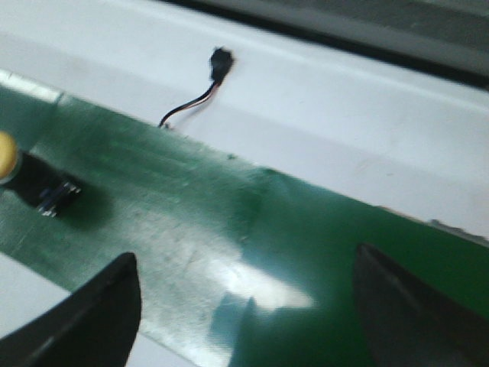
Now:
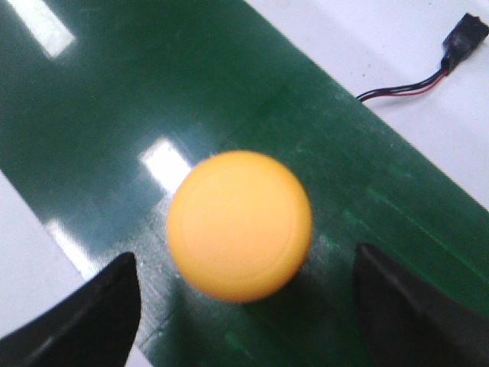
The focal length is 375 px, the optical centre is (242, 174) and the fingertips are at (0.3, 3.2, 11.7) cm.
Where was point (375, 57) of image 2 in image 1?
[162, 87]
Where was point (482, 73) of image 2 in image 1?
[240, 77]
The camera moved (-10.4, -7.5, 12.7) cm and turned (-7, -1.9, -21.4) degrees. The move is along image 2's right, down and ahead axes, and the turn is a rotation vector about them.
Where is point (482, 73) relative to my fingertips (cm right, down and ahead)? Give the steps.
Match in image 1: (240, 77)
Lens distortion: small
Corrected for the turn = (240, 77) rotated by (7, 1.9, 21.4) degrees = (298, 36)
Parallax in x = 298 - 482 = -184 px
Pixels from centre = 298 - 242 = 56 px
Depth = (focal length * move right - pixels from centre * move ahead) / parallax = (375 * (-10.4) - 56 * 12.7) / (-184) = (-3900 - 711.2) / (-184) = -4611.2 / (-184) = 25.1 cm
Right of the camera: about 15.9 cm
Down from the camera: about -6.7 cm
From the fingertips = (right, down, depth) - fingertips = (15.9, -6.7, 25.1) - (0.3, 3.2, 11.7) = (15.6, -9.9, 13.4) cm
Would closing now pinch that exact spot? no
